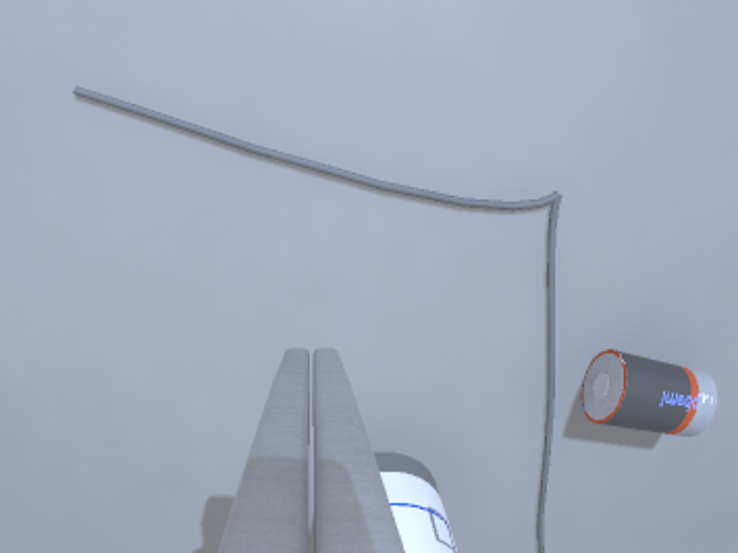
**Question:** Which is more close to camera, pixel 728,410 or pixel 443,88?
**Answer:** pixel 443,88

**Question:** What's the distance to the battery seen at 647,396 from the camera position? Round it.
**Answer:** 21 cm

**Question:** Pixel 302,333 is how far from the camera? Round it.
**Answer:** 22 cm

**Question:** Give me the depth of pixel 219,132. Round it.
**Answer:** 19 cm

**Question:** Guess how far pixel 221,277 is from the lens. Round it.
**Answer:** 21 cm

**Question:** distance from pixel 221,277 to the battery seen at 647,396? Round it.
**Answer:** 18 cm

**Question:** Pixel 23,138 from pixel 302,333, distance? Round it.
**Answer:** 14 cm

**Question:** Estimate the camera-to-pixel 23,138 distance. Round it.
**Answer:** 18 cm

